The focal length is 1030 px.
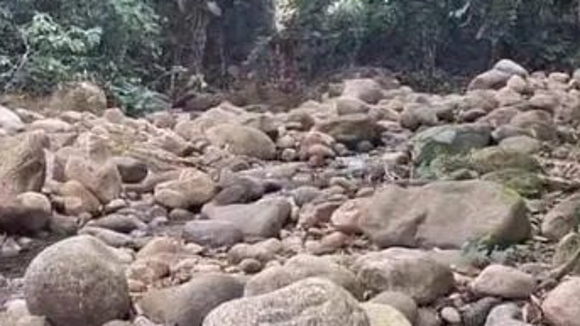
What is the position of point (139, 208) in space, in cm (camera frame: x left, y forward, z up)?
(66, 446, -20)

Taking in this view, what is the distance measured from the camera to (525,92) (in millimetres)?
6927

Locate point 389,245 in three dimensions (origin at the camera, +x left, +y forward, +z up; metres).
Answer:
(-0.32, 3.45, -0.27)

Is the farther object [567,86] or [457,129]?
[567,86]

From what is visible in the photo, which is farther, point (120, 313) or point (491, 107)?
point (491, 107)

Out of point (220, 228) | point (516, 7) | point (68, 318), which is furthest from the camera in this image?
point (516, 7)

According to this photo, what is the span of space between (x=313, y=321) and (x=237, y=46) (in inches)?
292

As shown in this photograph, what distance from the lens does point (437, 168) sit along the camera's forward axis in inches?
181

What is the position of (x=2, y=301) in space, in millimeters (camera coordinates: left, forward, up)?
(886, 3088, -429)

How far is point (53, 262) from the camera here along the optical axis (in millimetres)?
2678

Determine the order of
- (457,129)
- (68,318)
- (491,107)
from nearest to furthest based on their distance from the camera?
1. (68,318)
2. (457,129)
3. (491,107)

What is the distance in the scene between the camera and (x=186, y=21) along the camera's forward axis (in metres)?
8.89

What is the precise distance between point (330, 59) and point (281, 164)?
3675mm

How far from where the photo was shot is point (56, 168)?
15.4 ft

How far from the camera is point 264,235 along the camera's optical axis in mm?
3775

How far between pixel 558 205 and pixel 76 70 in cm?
492

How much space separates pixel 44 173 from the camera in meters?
4.31

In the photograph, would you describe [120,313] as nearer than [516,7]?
Yes

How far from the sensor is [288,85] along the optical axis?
865 centimetres

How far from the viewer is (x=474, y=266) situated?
299 centimetres

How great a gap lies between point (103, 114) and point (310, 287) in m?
5.24

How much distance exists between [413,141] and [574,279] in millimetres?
2994

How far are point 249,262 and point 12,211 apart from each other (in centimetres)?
110
